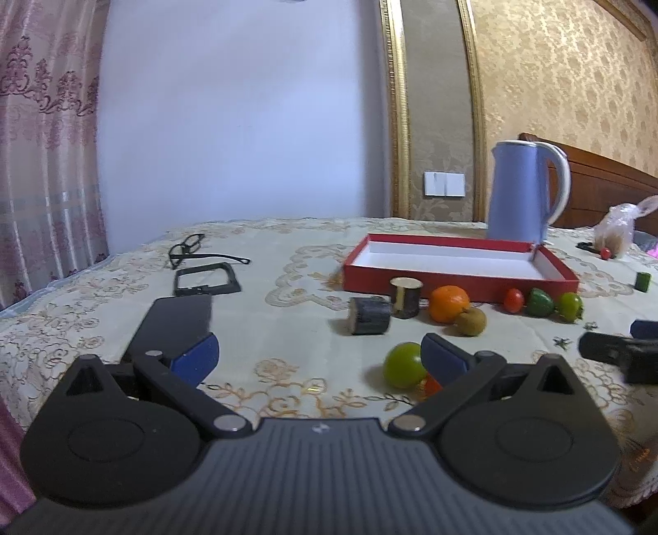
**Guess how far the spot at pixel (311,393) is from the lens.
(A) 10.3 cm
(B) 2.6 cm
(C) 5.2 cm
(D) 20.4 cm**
D

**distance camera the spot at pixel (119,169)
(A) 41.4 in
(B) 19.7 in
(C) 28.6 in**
A

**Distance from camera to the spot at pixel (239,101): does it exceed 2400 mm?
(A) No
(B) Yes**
A

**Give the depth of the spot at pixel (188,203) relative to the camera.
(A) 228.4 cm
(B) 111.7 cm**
B

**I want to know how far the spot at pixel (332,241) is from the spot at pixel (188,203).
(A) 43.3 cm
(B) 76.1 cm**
B

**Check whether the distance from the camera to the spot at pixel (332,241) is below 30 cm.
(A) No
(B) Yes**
A

